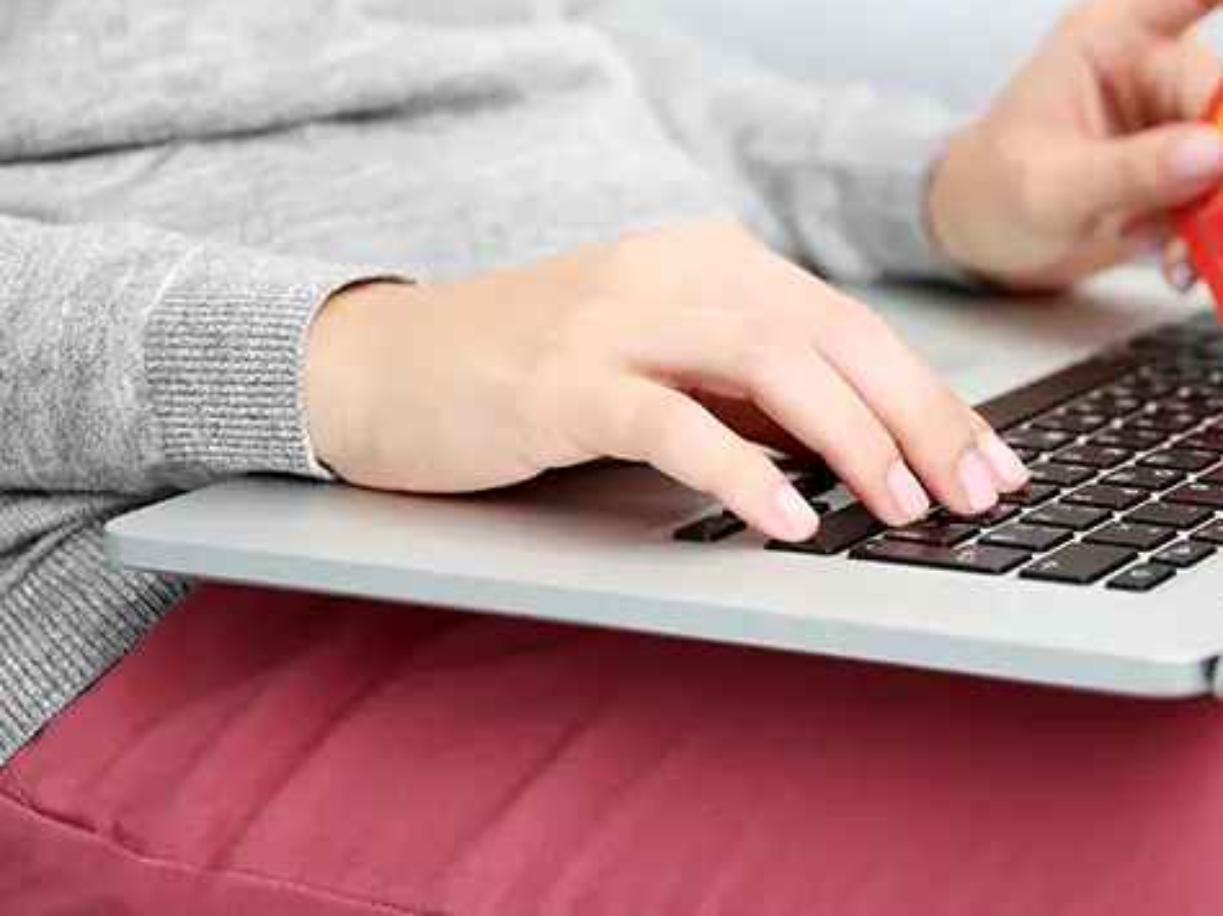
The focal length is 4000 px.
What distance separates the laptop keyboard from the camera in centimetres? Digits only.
89.5
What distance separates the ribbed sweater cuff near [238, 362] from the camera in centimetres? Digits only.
88.0
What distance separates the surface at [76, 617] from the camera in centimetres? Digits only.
90.6
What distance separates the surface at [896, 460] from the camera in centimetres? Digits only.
84.2
